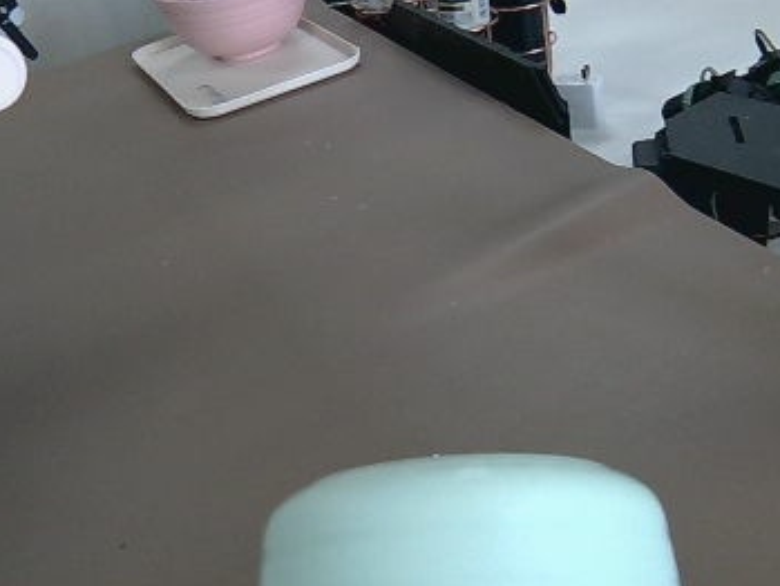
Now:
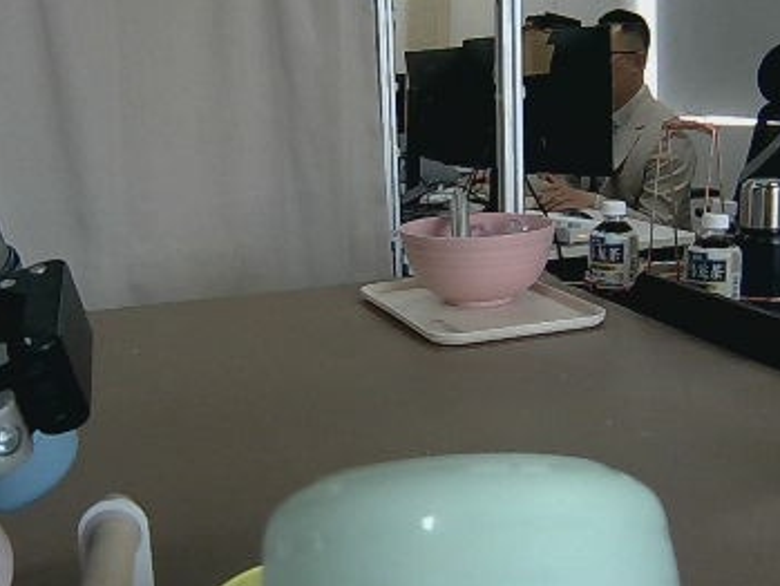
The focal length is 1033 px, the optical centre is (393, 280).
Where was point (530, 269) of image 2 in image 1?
[287, 15]
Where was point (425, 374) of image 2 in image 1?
[180, 162]
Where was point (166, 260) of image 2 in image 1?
out of view
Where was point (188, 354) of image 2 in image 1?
out of view
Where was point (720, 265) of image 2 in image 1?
out of view
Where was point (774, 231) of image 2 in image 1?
out of view
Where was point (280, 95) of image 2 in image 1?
out of view
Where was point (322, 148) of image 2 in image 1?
out of view
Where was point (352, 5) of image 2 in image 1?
out of view
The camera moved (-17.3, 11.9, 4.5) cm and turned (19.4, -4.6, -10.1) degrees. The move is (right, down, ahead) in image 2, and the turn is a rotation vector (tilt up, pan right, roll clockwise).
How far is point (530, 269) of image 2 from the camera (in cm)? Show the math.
Match in image 1: (287, 15)
Lens distortion: small
Without the rotation = (287, 15) rotated by (-19.4, 4.6, 10.1) degrees = (389, 363)
Disparity in x = 389 − 530 = -141 px
Pixels from centre = 389 − 393 = -4 px
Depth = (focal length × move right − pixels from centre × move ahead) / disparity = (1033 × (-17.3) − (-4) × 4.5) / (-141) = (-17870.9 − (-18)) / (-141) = -17852.9 / (-141) = 126.6 cm
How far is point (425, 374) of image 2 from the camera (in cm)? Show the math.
Match in image 1: (180, 162)
Lens distortion: small
Without the rotation = (180, 162) rotated by (-19.4, 4.6, 10.1) degrees = (256, 485)
Disparity in x = 256 − 425 = -169 px
Pixels from centre = 256 − 393 = -137 px
Depth = (focal length × move right − pixels from centre × move ahead) / disparity = (1033 × (-17.3) − (-137) × 4.5) / (-169) = (-17870.9 − (-616.5)) / (-169) = -17254.4 / (-169) = 102.1 cm
